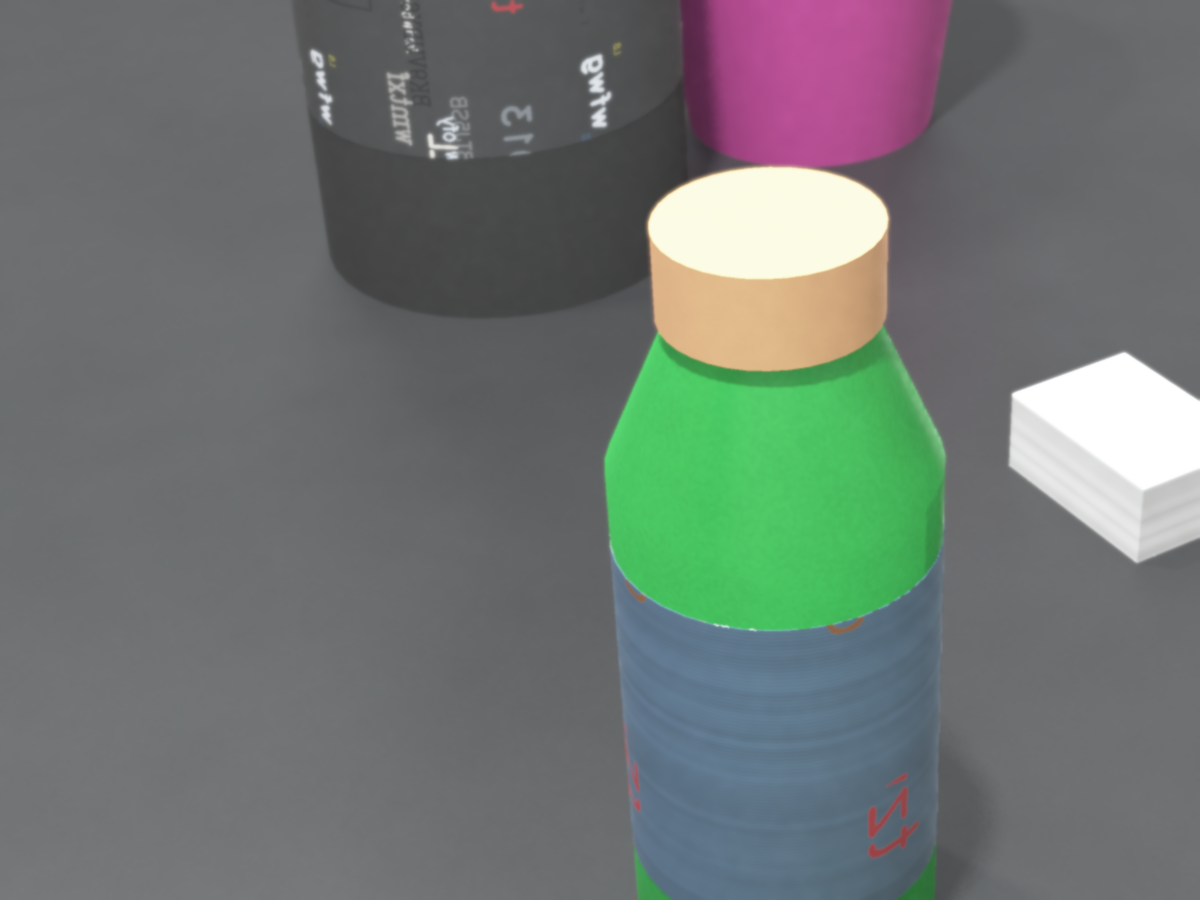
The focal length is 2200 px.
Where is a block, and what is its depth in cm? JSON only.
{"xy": [1114, 453], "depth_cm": 40.7}
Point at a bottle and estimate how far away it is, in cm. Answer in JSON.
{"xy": [777, 556], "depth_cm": 27.8}
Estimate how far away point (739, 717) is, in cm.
29.3
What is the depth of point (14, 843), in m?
0.36
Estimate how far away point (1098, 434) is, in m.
0.41
